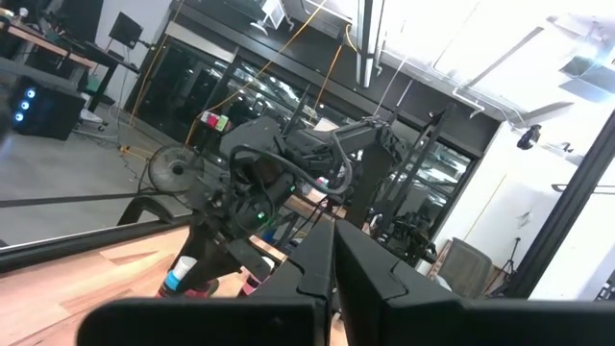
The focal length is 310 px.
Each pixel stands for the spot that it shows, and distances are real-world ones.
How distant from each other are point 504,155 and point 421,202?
3.516 ft

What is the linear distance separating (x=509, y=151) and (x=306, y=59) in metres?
2.67

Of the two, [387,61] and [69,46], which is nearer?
[69,46]

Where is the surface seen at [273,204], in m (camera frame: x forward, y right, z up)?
(0.415, -0.048, -0.037)

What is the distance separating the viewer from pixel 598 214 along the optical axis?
9.675 feet

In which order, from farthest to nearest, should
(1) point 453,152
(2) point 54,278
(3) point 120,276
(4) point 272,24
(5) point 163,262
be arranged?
(4) point 272,24
(1) point 453,152
(5) point 163,262
(3) point 120,276
(2) point 54,278

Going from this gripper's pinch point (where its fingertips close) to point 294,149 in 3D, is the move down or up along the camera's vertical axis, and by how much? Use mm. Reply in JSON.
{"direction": "up", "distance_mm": 57}

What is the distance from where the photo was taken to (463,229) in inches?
138.32

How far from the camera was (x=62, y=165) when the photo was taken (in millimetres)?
2643

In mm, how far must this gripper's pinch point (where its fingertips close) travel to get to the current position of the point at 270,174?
296

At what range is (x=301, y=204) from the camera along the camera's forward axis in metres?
1.95

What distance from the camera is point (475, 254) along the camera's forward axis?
9.279 feet

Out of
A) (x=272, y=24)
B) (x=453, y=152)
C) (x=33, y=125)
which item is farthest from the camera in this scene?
(x=272, y=24)

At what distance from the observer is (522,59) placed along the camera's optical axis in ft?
8.99

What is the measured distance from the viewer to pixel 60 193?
223.2cm

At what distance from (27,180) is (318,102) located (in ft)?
9.47

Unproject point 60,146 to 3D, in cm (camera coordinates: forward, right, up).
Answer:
(298.2, -241.6, 28.5)

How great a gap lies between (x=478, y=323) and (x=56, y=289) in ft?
1.61

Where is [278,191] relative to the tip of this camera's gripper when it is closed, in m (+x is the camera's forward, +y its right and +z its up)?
(0.308, -0.052, -0.002)

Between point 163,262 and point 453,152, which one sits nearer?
point 163,262

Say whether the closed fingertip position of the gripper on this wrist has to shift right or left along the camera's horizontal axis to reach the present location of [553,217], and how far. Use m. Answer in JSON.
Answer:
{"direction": "right", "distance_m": 0.498}

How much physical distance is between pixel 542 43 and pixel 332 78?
7.062 feet

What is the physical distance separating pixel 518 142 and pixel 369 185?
361.6cm

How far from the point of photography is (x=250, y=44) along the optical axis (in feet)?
13.39

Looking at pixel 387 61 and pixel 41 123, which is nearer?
pixel 41 123

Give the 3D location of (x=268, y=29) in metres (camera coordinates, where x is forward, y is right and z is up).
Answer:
(4.079, -0.539, 1.929)

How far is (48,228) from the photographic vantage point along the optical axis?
1823 mm
